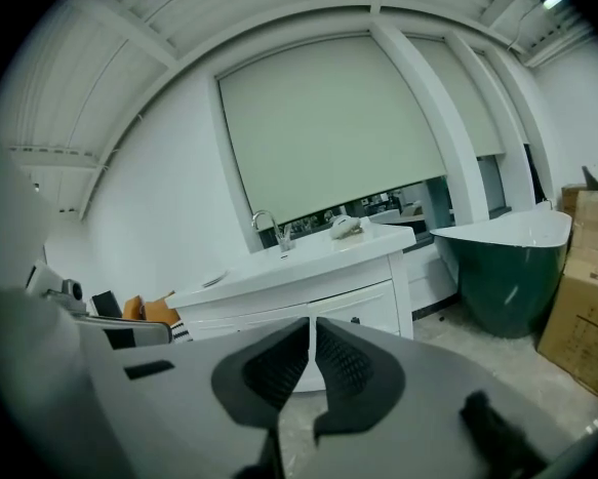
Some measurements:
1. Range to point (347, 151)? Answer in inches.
I'd estimate 39.9 in.
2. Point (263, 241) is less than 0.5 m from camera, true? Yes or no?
No
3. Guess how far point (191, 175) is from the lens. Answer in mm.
1053 mm.
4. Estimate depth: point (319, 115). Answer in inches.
That's 39.5 in.
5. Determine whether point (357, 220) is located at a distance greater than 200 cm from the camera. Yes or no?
No
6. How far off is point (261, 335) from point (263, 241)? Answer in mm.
roughly 1229 mm
